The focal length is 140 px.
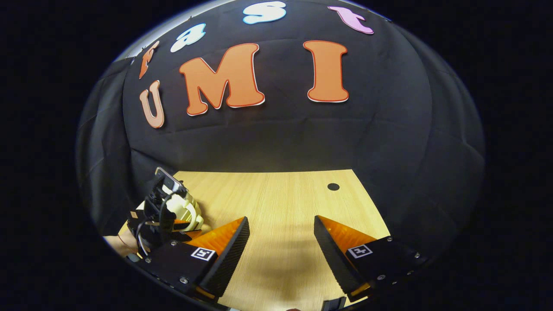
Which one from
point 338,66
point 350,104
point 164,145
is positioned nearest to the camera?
point 338,66

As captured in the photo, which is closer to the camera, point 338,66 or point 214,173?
point 338,66

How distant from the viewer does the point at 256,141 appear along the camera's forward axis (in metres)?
0.598

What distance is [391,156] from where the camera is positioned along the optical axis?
0.517 meters

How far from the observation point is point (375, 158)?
57.3cm

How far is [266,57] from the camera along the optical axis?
375 mm

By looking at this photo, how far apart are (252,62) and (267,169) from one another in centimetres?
55.7

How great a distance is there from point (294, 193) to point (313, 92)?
0.466m

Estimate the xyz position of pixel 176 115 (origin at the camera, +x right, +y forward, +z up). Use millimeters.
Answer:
(-493, 518, 244)

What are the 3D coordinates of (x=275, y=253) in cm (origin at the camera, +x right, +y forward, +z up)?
(-0.4, 31.4, -30.9)

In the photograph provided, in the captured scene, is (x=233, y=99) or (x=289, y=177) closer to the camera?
(x=233, y=99)

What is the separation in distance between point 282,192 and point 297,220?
0.169 m

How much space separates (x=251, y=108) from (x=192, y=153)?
1.427 ft

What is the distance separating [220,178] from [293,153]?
419 mm

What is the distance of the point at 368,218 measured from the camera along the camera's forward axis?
37.3cm

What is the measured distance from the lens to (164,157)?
0.689 meters

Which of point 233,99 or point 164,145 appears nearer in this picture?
point 233,99

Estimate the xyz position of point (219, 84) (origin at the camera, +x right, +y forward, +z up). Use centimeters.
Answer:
(-22.7, 43.6, 33.9)

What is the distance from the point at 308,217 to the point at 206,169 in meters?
0.620

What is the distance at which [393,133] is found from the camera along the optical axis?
0.466 meters

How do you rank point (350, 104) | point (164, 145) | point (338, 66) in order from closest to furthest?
point (338, 66) → point (350, 104) → point (164, 145)

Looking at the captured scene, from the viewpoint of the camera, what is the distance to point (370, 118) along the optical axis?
0.493m

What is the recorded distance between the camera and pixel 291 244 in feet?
1.120
